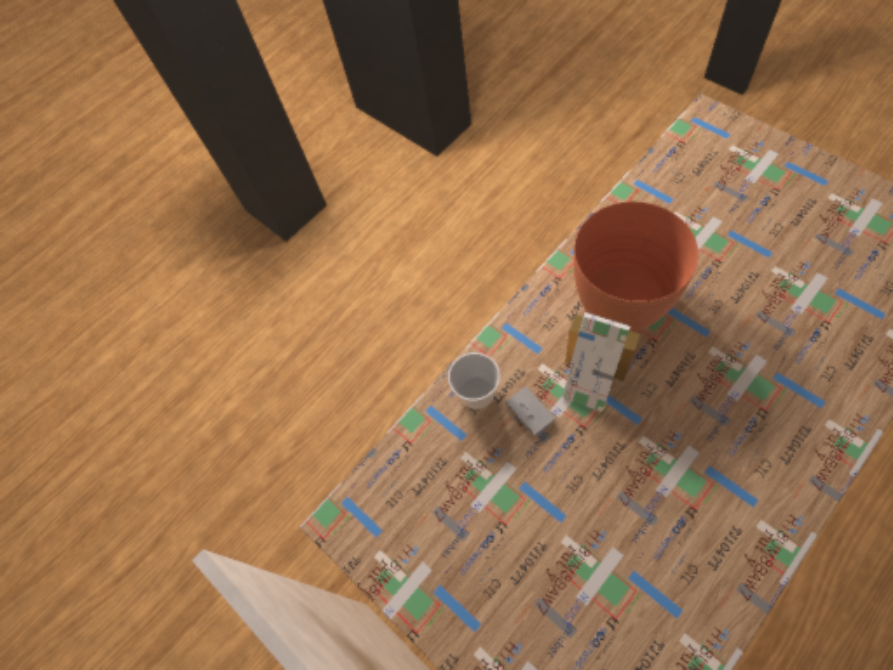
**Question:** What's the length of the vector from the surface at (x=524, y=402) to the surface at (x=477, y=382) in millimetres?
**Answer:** 97 millimetres

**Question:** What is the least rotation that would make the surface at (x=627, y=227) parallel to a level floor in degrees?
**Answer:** 83°

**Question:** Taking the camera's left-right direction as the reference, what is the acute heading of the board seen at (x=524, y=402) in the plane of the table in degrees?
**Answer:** 53°

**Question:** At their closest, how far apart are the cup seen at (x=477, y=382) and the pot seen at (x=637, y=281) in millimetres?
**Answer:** 196 millimetres

